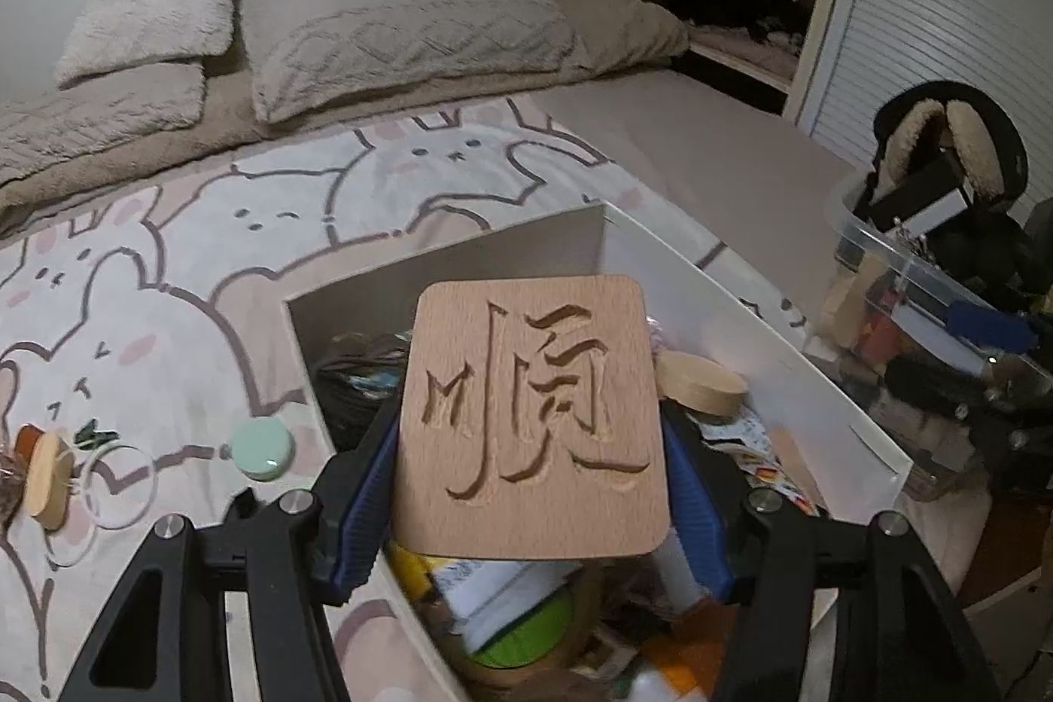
Prompt: Would the wooden disc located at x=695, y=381 be left of centre in a horizontally flipped copy of this image?
Response: yes

Prompt: If your gaze crosses the photo side to side and lands on the wooden disc later than the carved wooden plaque, which edge is it heading toward, right or left?
Response: right

Prompt: Suppose a sound pulse were emitted from the camera. Which would it hit later, the carved wooden plaque or the wooden disc?
Response: the wooden disc

Prompt: A time-of-flight sensor at the camera times light round trips. Which gives the longer round trip: the wooden disc or the carved wooden plaque?
Response: the wooden disc

